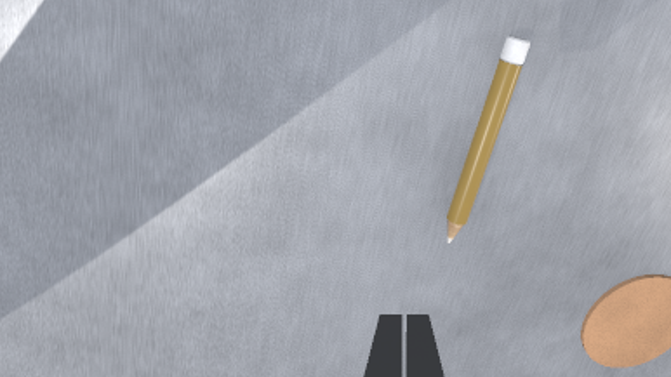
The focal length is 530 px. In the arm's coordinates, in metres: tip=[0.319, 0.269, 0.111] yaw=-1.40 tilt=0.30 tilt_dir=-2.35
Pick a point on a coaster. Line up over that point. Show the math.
Coaster: pixel (637, 320)
Spot straight below the gripper: (348, 122)
Offset right in the image ≈ 0.214 m
Offset up in the image ≈ -0.172 m
Image right, in the arm's axes = (cos(yaw), sin(yaw)) = (cos(-1.40), sin(-1.40)) = (0.170, -0.985)
Image up, in the arm's axes = (-sin(yaw), cos(yaw)) = (0.985, 0.170)
Move = offset right × image right + offset up × image up = 0.214 × (0.170, -0.985) + (-0.172) × (0.985, 0.170) = (-0.133, -0.240) m
Target = tip + move = (0.319, 0.269) + (-0.133, -0.240) = (0.186, 0.029) m
Distance to move = √((-0.133)² + (-0.240)²) = 0.274 m
Lined up before moving (within 0.02 m)? 0.274 ≥ 0.02, so no
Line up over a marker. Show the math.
Marker: pixel (487, 131)
Spot straight below the gripper: (348, 122)
Offset right in the image ≈ 0.079 m
Offset up in the image ≈ -0.007 m
Image right, in the arm's axes = (cos(yaw), sin(yaw)) = (cos(-1.40), sin(-1.40)) = (0.170, -0.985)
Image up, in the arm's axes = (-sin(yaw), cos(yaw)) = (0.985, 0.170)
Move = offset right × image right + offset up × image up = 0.079 × (0.170, -0.985) + (-0.007) × (0.985, 0.170) = (0.007, -0.079) m
Target = tip + move = (0.319, 0.269) + (0.007, -0.079) = (0.326, 0.190) m
Distance to move = √(0.007² + (-0.079)²) = 0.079 m
Lined up before moving (within 0.02 m)? 0.079 ≥ 0.02, so no
